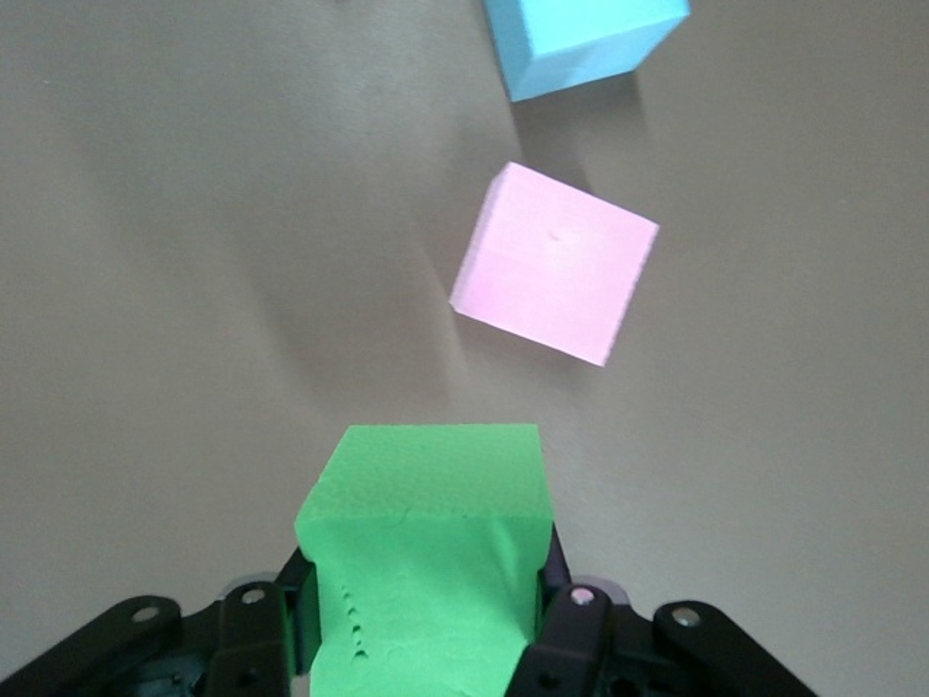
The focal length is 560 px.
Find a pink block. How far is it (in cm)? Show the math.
Location: (553, 265)
Edges: (524, 336), (579, 192)
Apparent size = √((579 − 524)² + (336 − 192)²) = 154 px
Actual size ≈ 5.8 cm
Distance from the camera = focal length × actual size ÷ apparent size = 560 × 5.8 ÷ 154 = 21.1 cm
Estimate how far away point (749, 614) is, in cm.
31.5
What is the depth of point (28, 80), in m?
0.25
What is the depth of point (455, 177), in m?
0.27
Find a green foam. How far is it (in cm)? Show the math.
Location: (424, 522)
Edges: (314, 560), (543, 560)
Apparent size = 543 − 314 = 229 px
Actual size ≈ 5.3 cm
Distance from the camera = focal length × actual size ÷ apparent size = 560 × 5.3 ÷ 229 = 13.0 cm
